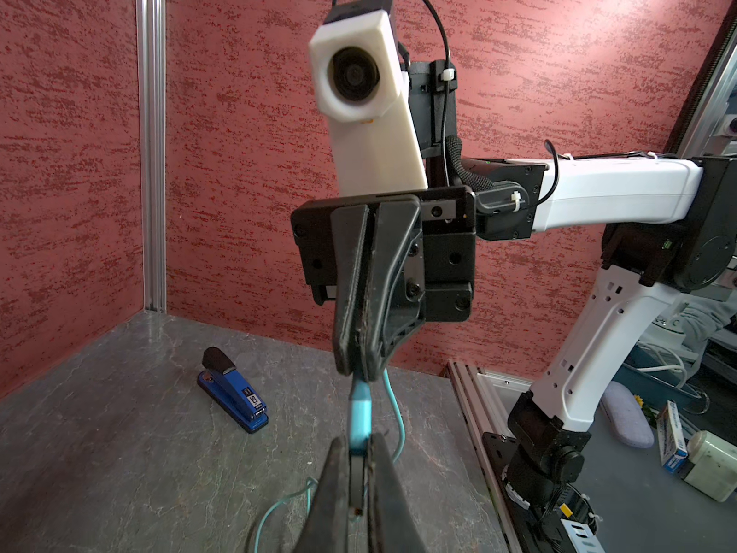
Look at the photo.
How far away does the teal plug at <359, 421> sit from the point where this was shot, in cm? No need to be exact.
10

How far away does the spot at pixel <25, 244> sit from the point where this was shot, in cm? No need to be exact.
42

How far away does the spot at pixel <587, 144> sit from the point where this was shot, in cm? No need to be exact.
62

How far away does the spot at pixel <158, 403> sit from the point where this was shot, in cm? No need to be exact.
47

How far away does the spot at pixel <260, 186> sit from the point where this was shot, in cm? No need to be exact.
66

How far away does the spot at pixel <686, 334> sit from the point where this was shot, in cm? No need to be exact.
110

